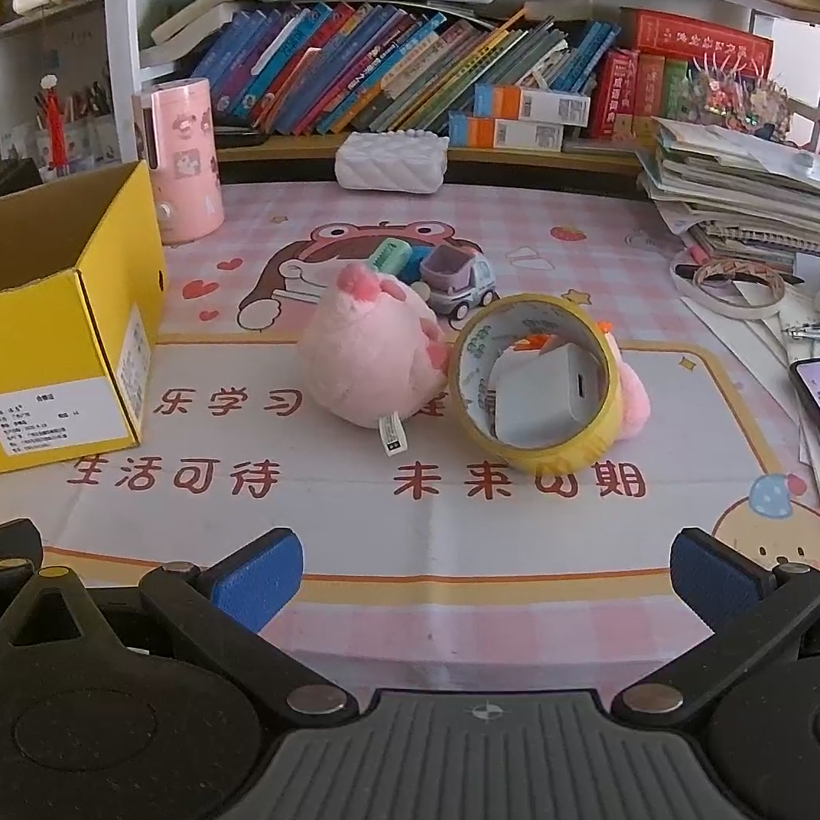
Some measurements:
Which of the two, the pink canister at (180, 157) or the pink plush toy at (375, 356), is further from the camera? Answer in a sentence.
The farther one is the pink canister.
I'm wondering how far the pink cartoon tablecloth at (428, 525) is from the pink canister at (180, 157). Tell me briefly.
roughly 43.4 cm
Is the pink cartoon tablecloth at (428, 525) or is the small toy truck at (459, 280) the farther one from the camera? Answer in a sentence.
It's the small toy truck.
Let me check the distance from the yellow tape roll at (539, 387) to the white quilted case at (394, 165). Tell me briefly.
approx 40.8 cm
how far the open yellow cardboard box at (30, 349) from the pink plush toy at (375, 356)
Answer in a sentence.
The distance is about 18.9 cm.
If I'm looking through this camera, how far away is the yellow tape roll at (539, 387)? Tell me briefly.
Looks like 29.4 cm.
